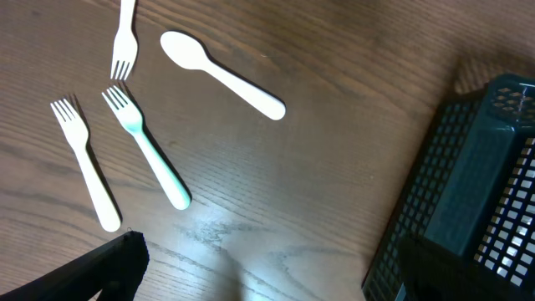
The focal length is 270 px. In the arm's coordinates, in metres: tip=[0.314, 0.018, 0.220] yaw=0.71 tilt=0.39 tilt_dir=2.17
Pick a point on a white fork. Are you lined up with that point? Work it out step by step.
White fork: at (71, 122)
Where the gripper would land: (259, 165)
Offset right in the image: about -0.220 m
Offset up in the image: about 0.049 m
Image right, in the arm's axes = (cos(yaw), sin(yaw)) = (cos(0.71), sin(0.71)) = (0.758, 0.652)
Image up, in the arm's axes = (-sin(yaw), cos(yaw)) = (-0.652, 0.758)
Move = offset right * image right + offset up * image up = -0.220 * (0.758, 0.652) + 0.049 * (-0.652, 0.758) = (-0.199, -0.106) m
Goal = tip + move = (0.314, 0.018) + (-0.199, -0.106) = (0.115, -0.088) m
Length of the move = sqrt((-0.199)^2 + (-0.106)^2) = 0.225 m
Lined up (within 0.02 m)? 0.225 >= 0.02, so no
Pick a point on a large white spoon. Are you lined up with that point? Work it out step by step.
Large white spoon: at (182, 48)
Where the gripper would land: (259, 165)
Offset right in the image: about -0.089 m
Offset up in the image: about 0.133 m
Image right, in the arm's axes = (cos(yaw), sin(yaw)) = (cos(0.71), sin(0.71)) = (0.758, 0.652)
Image up, in the arm's axes = (-sin(yaw), cos(yaw)) = (-0.652, 0.758)
Move = offset right * image right + offset up * image up = -0.089 * (0.758, 0.652) + 0.133 * (-0.652, 0.758) = (-0.154, 0.043) m
Goal = tip + move = (0.314, 0.018) + (-0.154, 0.043) = (0.160, 0.061) m
Length of the move = sqrt((-0.154)^2 + 0.043^2) = 0.160 m
Lined up (within 0.02 m)? 0.160 >= 0.02, so no
